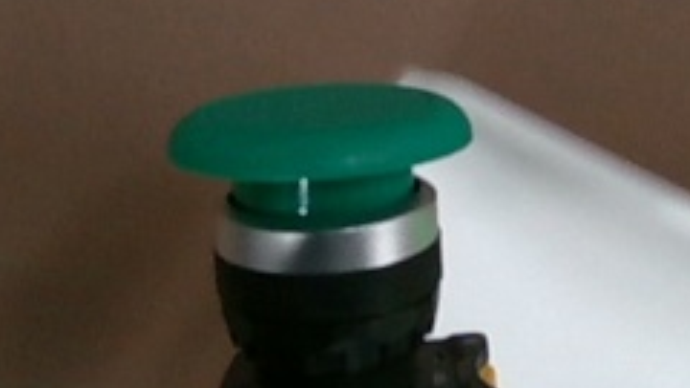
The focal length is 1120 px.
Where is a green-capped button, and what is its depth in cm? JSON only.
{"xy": [323, 156], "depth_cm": 13.7}
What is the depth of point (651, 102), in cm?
36.7
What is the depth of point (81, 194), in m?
0.334
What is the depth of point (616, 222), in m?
0.306
